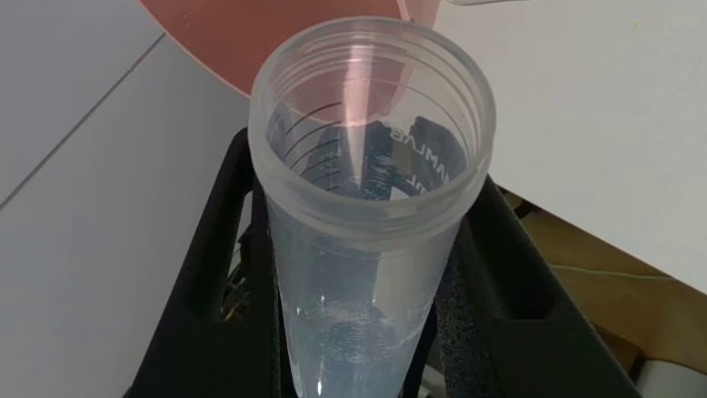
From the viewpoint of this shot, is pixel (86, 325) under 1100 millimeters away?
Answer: Yep
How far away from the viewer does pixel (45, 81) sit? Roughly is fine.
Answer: About 324 millimeters
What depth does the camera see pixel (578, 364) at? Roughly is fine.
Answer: About 74 millimeters
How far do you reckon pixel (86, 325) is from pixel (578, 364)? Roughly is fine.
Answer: About 475 millimeters
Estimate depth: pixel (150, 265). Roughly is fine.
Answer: About 519 millimeters
